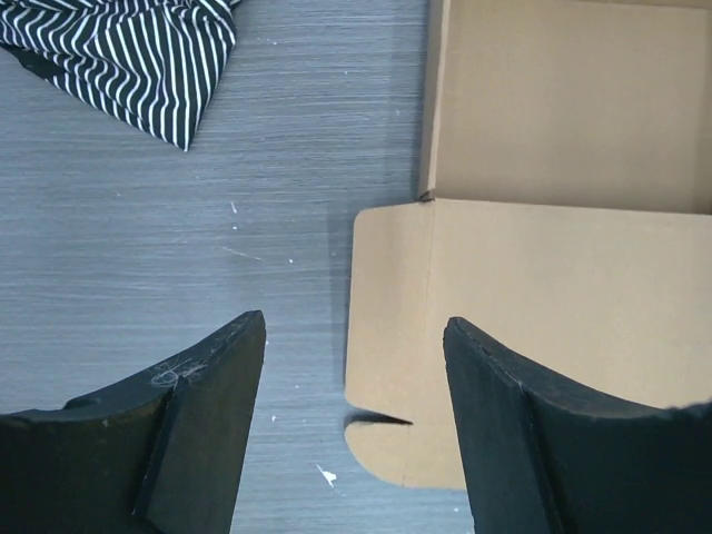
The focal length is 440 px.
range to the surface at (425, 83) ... 36.2 cm
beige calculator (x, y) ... Not in the image
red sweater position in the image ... Not in view
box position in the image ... (556, 277)
